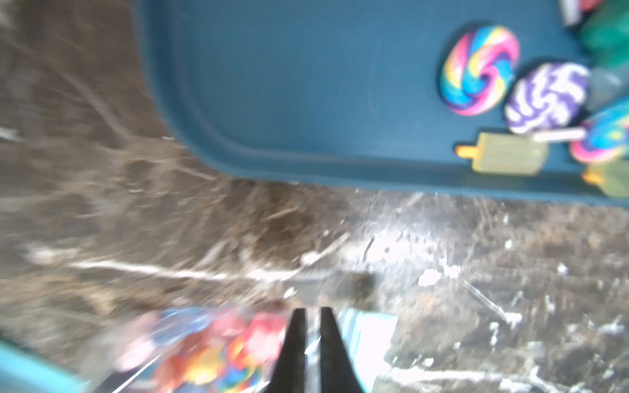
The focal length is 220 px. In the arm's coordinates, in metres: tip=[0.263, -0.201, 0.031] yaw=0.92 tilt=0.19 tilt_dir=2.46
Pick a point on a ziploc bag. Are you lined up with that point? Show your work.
Ziploc bag: pixel (191, 349)
Spot straight below the gripper: (311, 285)
Gap right in the image ~ -0.061 m
Gap up in the image ~ -0.026 m
Image right, in the arm's axes = (cos(yaw), sin(yaw)) = (cos(0.92), sin(0.92)) = (0.606, 0.796)
Image up, in the arm's axes = (-sin(yaw), cos(yaw)) = (-0.796, 0.606)
Move = gap right * image right + gap up * image up = -0.061 * (0.606, 0.796) + (-0.026) * (-0.796, 0.606) = (-0.016, -0.064) m
New position = tip + move = (0.263, -0.201) + (-0.016, -0.064) = (0.247, -0.265) m
Length of the move = sqrt((-0.016)**2 + (-0.064)**2) = 0.066 m
Lined up (within 0.02 m)? 0.066 >= 0.02, so no
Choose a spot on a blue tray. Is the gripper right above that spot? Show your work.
Blue tray: pixel (295, 90)
Spot straight below the gripper: (311, 285)
Gap right in the image ~ -0.005 m
Gap up in the image ~ 0.088 m
Image right, in the arm's axes = (cos(yaw), sin(yaw)) = (cos(0.92), sin(0.92)) = (0.606, 0.796)
Image up, in the arm's axes = (-sin(yaw), cos(yaw)) = (-0.796, 0.606)
Move = gap right * image right + gap up * image up = -0.005 * (0.606, 0.796) + 0.088 * (-0.796, 0.606) = (-0.073, 0.049) m
New position = tip + move = (0.263, -0.201) + (-0.073, 0.049) = (0.190, -0.152) m
Length of the move = sqrt((-0.073)**2 + 0.049**2) = 0.088 m
Lined up (within 0.02 m)? 0.088 >= 0.02, so no
